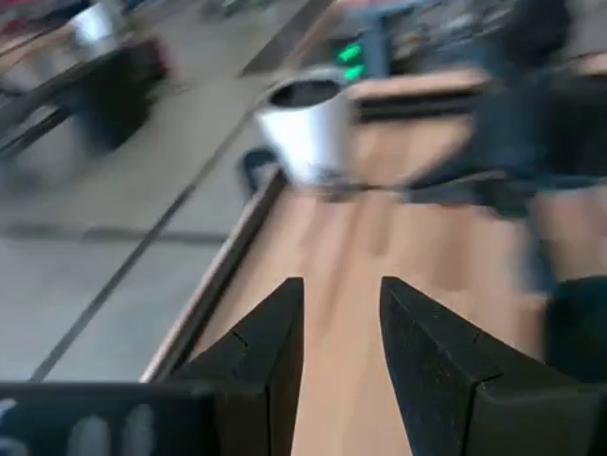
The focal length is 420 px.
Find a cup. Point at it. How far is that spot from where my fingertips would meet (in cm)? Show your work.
Where the fingertips would meet: pixel (347, 298), depth ≈ 11.0 cm
Cup: pixel (303, 114), depth ≈ 54.1 cm
Forward = object depth − fingertip depth = 54.1 − 11.0 = 43.1 cm
Right of the fingertips ≈ -1.6 cm
Down from the fingertips ≈ -16.0 cm
Total distance = √(forward² + right² + down²) = √(43.1² + (-1.6)² + (-16.0)²) = 46.0 cm
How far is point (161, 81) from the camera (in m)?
4.507
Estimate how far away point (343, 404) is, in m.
0.376
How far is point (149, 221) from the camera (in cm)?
244.6
